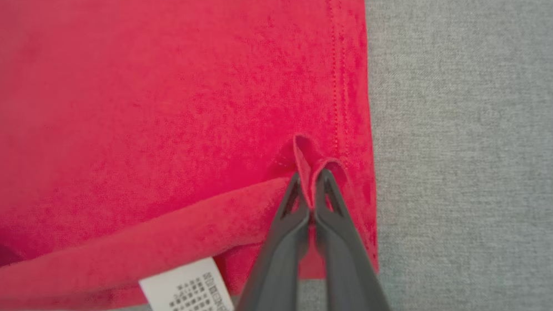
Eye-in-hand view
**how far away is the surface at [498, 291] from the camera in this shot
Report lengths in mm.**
Approximately 111 mm.

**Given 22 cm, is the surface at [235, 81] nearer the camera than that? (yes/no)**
Yes.

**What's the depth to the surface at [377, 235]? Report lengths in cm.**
Approximately 11.9 cm.

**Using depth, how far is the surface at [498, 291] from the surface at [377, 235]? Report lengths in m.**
Approximately 0.060 m.

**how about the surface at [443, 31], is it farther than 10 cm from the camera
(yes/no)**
Yes.

